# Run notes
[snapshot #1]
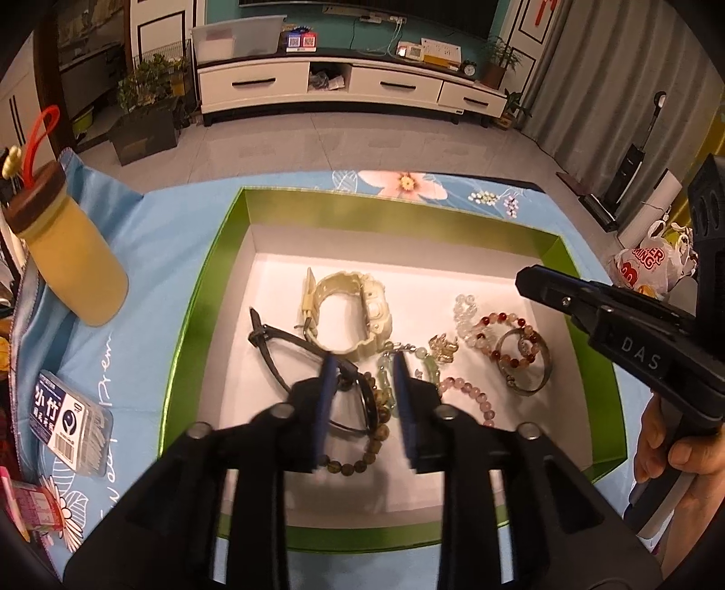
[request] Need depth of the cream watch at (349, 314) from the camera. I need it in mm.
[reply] ~213 mm
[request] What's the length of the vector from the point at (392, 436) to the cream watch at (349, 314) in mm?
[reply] ~97 mm
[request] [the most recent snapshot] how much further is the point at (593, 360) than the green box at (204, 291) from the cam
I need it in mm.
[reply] ~20 mm
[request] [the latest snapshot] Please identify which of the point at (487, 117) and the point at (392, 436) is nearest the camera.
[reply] the point at (392, 436)
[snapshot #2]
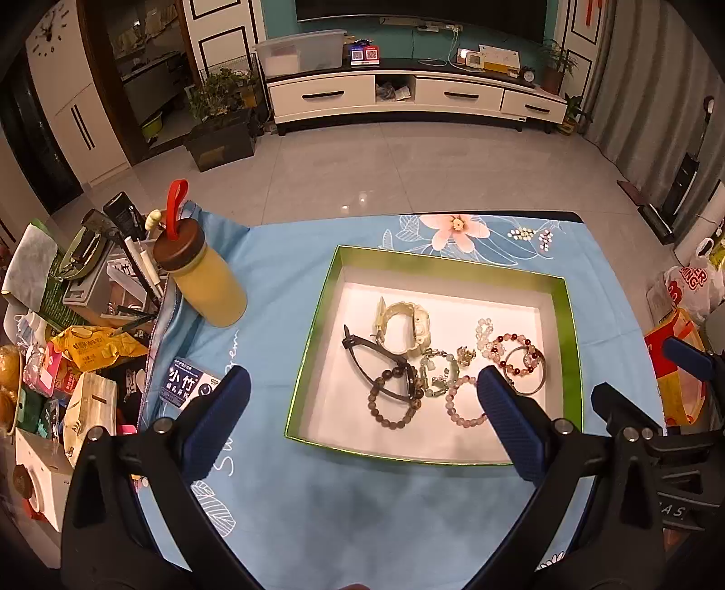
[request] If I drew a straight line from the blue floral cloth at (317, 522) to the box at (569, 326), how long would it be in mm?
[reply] ~339 mm
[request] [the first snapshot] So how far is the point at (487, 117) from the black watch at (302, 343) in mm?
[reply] ~2297 mm
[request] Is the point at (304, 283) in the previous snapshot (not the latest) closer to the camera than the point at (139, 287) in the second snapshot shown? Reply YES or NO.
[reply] YES
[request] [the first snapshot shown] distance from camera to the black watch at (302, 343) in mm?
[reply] ~177 mm
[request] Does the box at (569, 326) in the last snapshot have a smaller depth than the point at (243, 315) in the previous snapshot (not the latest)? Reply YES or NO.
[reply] NO
